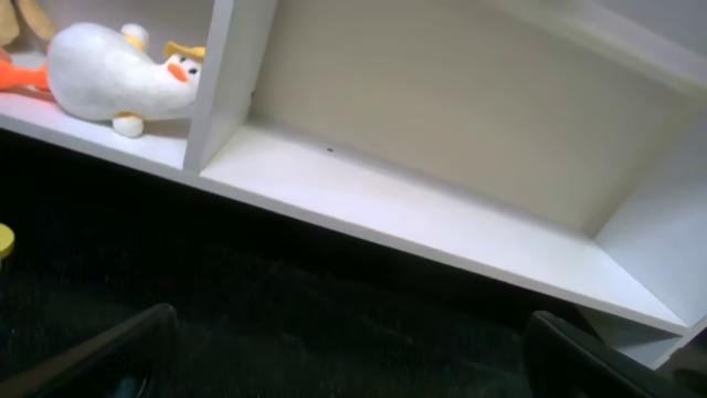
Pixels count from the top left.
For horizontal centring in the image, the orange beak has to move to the right.
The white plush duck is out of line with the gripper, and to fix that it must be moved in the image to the right.
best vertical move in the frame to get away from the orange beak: down
